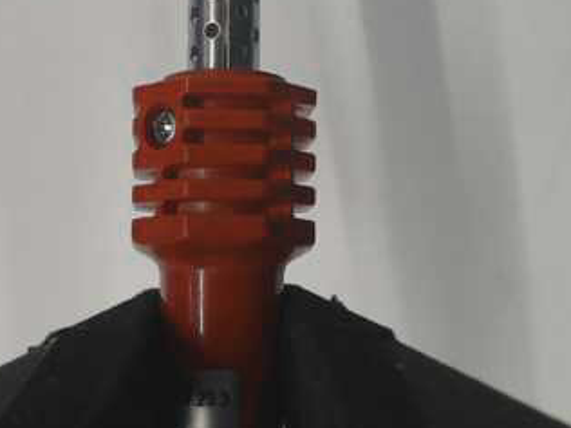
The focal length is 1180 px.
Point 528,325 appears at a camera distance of 0.221 m.
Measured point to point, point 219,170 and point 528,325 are 0.094 m apart.
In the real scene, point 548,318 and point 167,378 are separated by 0.096 m, point to point.
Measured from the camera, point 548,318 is 0.221 m away.
